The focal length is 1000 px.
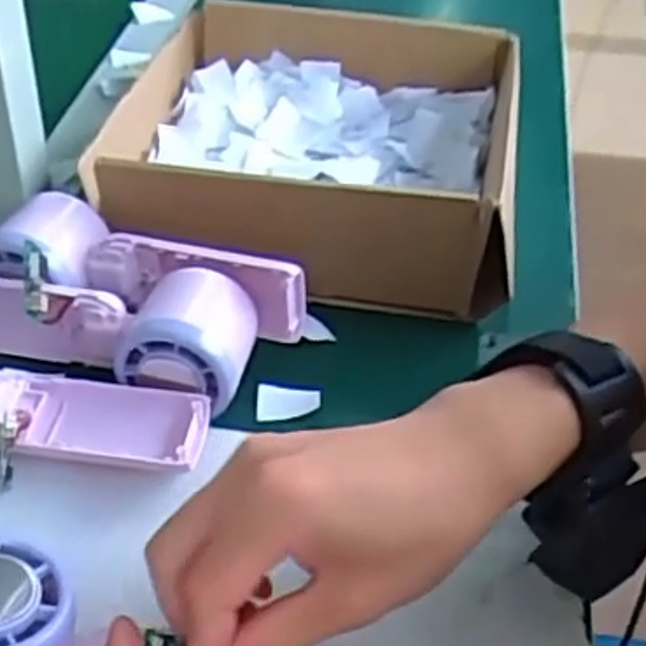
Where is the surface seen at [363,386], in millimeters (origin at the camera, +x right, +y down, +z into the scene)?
(20, 32, 500)

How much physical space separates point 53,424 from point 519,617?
0.721 ft

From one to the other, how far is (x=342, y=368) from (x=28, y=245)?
163 mm

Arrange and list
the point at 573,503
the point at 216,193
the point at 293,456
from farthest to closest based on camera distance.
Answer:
the point at 216,193, the point at 573,503, the point at 293,456

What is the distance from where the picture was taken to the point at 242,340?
495 mm

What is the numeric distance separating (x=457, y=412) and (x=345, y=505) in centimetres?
6.5

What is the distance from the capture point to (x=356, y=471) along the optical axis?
1.031 ft

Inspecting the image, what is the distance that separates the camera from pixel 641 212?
77.3cm

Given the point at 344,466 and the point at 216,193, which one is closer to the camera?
the point at 344,466

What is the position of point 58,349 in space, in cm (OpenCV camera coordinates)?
(-13.1, 1.3, 49.1)

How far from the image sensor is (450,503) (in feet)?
1.06

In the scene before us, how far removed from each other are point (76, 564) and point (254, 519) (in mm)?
128

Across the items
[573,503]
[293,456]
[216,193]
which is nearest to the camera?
[293,456]

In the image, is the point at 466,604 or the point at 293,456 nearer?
the point at 293,456

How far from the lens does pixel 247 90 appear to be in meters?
0.66

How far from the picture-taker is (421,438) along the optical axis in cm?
33.4

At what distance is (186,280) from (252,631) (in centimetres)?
20.9

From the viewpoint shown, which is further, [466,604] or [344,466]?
[466,604]

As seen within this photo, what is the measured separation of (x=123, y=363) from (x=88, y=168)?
124 mm

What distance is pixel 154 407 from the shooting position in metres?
0.45

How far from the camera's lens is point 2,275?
48.5 centimetres

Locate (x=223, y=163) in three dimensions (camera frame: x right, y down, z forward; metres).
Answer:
(-0.060, -0.093, 0.607)

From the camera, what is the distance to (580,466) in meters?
0.37
